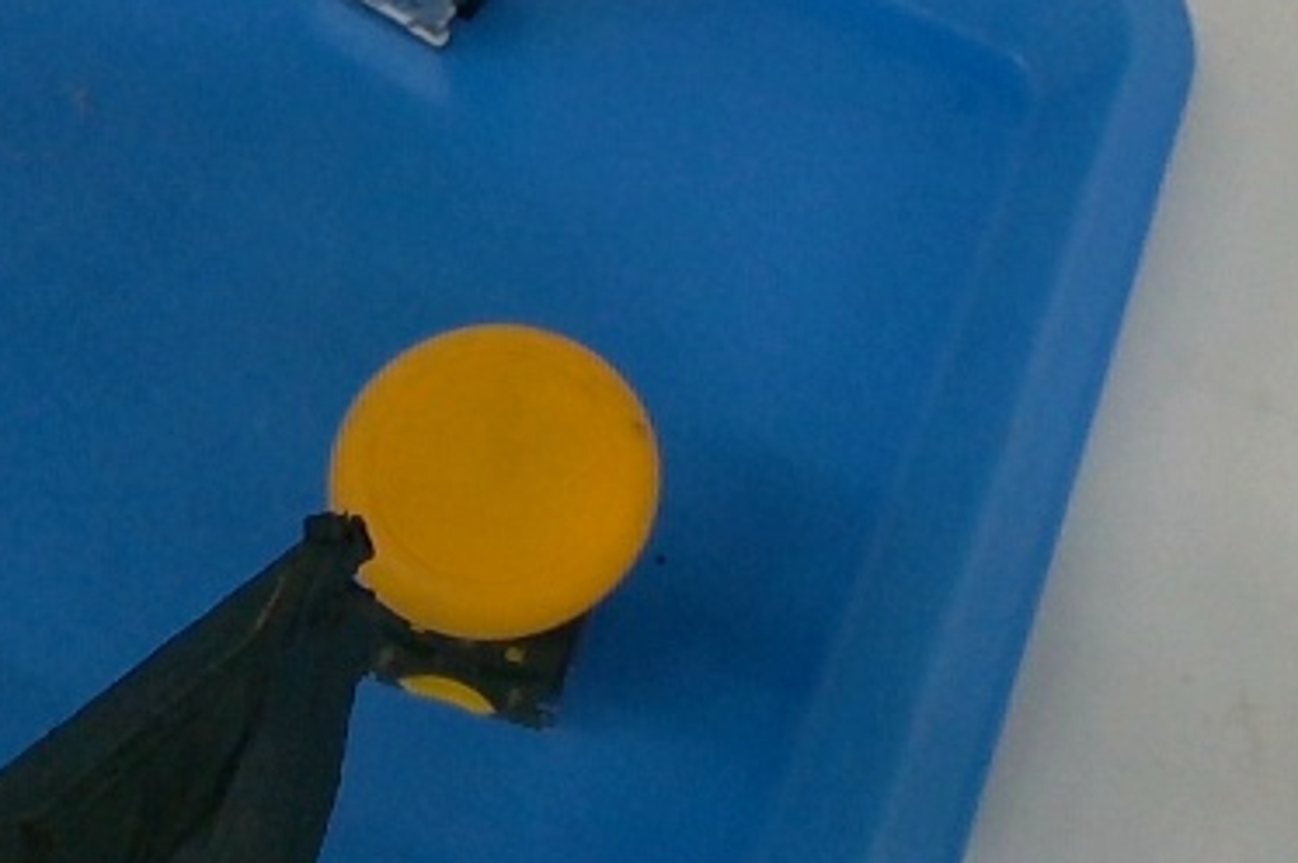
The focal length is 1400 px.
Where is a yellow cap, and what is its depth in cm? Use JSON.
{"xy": [495, 464], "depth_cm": 16.1}
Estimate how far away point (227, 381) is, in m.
0.235
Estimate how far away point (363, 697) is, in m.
0.216
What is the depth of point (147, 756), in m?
0.074
